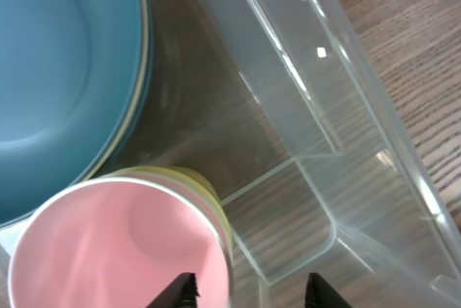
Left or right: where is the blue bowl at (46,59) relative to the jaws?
I'm going with left.
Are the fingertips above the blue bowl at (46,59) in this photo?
No.
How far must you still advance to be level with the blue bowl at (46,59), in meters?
About 0.130 meters along the axis.
